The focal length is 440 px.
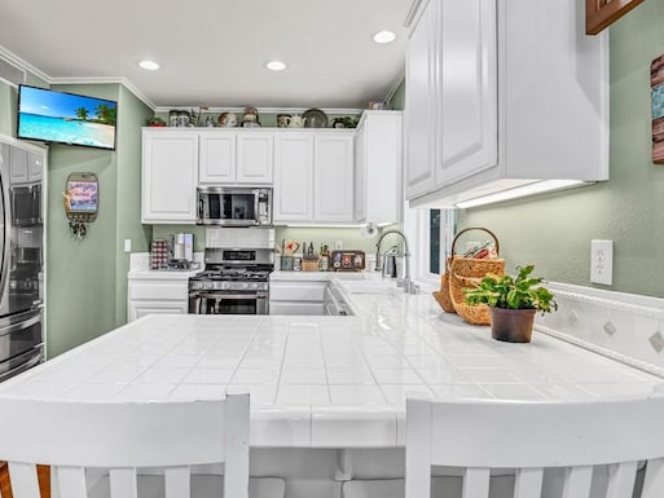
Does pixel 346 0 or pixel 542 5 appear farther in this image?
pixel 346 0

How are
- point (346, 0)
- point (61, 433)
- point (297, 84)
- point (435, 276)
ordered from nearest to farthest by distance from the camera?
point (61, 433)
point (346, 0)
point (435, 276)
point (297, 84)

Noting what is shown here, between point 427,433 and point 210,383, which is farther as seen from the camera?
point 210,383

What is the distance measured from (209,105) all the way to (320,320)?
11.1ft

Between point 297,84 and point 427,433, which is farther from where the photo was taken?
point 297,84

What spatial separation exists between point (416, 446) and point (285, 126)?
402cm

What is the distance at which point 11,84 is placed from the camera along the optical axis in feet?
10.4

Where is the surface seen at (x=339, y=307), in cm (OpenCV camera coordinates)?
(5, 39, 297)

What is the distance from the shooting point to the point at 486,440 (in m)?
0.60

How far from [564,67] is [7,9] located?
10.1ft

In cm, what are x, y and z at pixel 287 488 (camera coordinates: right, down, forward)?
(-10, 56, 102)

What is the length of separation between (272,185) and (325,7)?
6.17 feet

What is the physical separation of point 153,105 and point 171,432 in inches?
175

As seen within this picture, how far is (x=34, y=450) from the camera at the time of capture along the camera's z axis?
572mm

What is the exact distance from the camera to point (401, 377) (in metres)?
0.99

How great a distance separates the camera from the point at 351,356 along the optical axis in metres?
1.16

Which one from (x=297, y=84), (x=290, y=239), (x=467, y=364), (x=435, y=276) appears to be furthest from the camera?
(x=290, y=239)

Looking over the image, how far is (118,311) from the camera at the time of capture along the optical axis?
3.70m

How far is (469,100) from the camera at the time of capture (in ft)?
4.50

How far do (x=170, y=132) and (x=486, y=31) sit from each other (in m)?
3.52

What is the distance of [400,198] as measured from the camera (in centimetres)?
356

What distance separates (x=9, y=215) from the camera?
220 cm

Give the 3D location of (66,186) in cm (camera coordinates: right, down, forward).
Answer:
(-229, -54, 363)
